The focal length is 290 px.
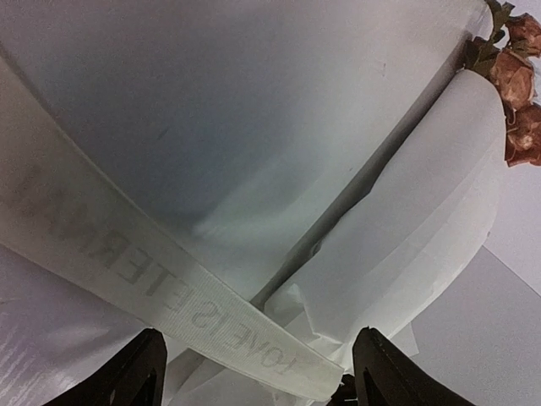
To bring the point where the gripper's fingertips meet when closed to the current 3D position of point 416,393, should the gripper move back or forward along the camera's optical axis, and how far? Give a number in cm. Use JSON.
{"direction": "back", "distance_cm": 4.2}

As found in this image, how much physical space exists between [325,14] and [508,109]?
195 millimetres

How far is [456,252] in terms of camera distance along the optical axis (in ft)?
0.502

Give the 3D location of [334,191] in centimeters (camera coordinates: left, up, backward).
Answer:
(-3.8, 0.3, -15.1)

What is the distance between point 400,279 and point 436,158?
7.6 centimetres

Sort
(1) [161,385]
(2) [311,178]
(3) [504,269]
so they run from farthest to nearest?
(3) [504,269] > (2) [311,178] > (1) [161,385]

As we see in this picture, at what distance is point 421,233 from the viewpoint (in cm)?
14.8

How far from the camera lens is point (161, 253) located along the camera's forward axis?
0.070 m

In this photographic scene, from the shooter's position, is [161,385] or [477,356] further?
[477,356]

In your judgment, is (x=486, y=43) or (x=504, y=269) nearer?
(x=486, y=43)

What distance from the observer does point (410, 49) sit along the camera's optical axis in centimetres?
11.5

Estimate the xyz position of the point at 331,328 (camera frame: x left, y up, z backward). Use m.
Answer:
(-0.038, -0.073, -0.146)

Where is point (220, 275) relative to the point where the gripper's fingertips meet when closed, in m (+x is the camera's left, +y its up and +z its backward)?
(0.018, 0.020, -0.021)

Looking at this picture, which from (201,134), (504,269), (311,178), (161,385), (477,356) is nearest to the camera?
(201,134)

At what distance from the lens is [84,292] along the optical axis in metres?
0.065

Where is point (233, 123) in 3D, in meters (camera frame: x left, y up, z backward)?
(0.007, 0.018, -0.069)

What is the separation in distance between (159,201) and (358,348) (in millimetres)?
85

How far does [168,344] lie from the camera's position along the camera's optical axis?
0.114 metres

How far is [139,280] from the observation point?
2.70 inches

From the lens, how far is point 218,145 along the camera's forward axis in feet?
0.231

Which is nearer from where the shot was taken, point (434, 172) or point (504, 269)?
point (434, 172)

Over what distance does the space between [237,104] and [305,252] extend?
13.5 cm

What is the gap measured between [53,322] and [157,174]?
2.12 inches

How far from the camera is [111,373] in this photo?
0.060 metres

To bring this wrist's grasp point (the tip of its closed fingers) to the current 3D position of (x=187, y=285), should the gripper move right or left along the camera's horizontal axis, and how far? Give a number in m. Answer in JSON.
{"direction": "left", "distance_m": 0.022}

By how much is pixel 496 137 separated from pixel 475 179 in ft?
0.119

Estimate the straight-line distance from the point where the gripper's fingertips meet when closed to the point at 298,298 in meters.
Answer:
0.067
